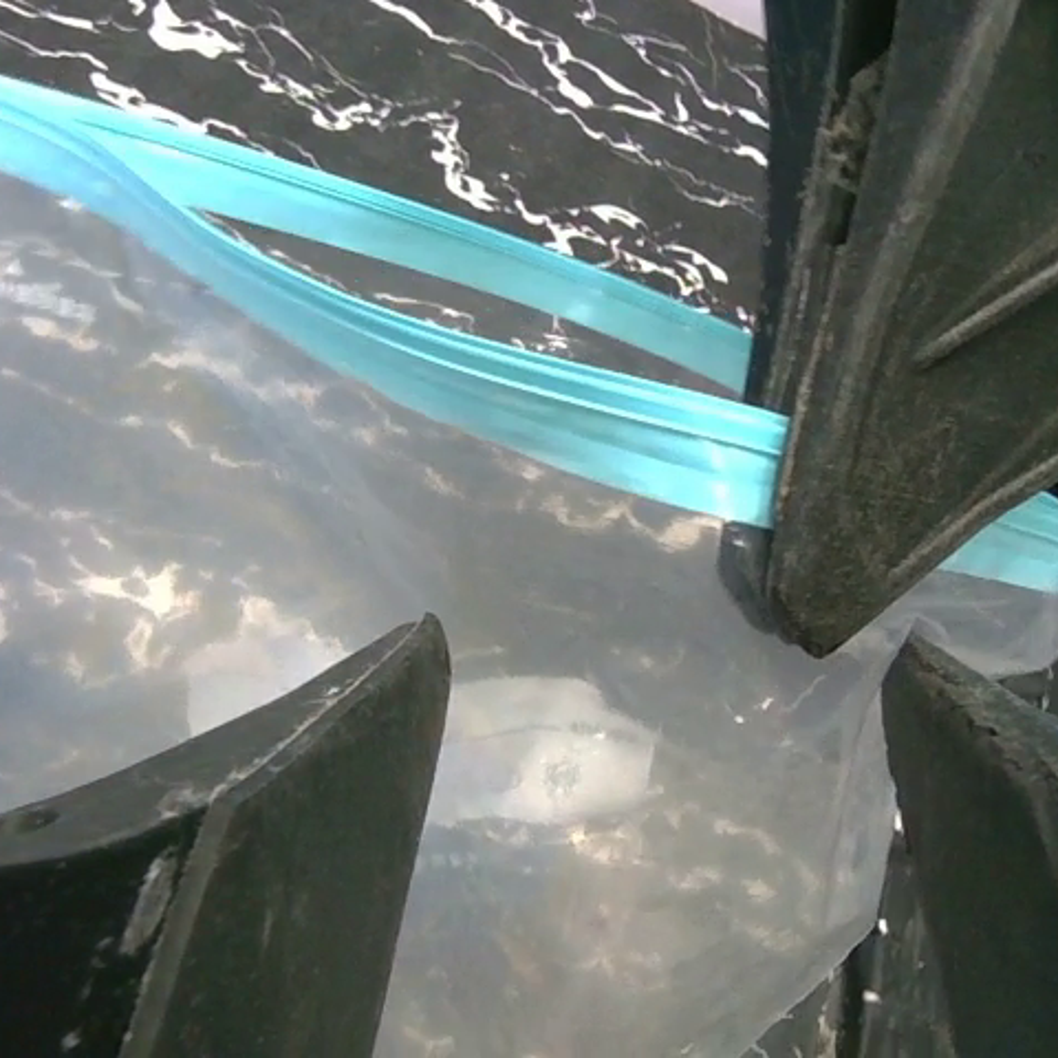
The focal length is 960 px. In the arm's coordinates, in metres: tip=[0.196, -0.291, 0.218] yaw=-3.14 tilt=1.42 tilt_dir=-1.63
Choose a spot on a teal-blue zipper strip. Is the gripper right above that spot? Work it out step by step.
Teal-blue zipper strip: at (679, 446)
Where the gripper would land: (660, 658)
Gap right in the picture ≈ -0.014 m
Gap up in the picture ≈ 0.008 m
Picture right, in the arm's axes = (cos(yaw), sin(yaw)) = (cos(-3.14), sin(-3.14)) = (-1.000, -0.002)
Picture up, in the arm's axes = (-sin(yaw), cos(yaw)) = (0.002, -1.000)
Move = gap right × picture right + gap up × picture up = -0.014 × (-1.000, -0.002) + 0.008 × (0.002, -1.000) = (0.014, -0.008) m
New position = tip + move = (0.196, -0.291) + (0.014, -0.008) = (0.210, -0.299) m
Distance to move = √(0.014² + (-0.008)²) = 0.016 m
Lined up (within 0.02 m)? 0.016 < 0.02, so yes
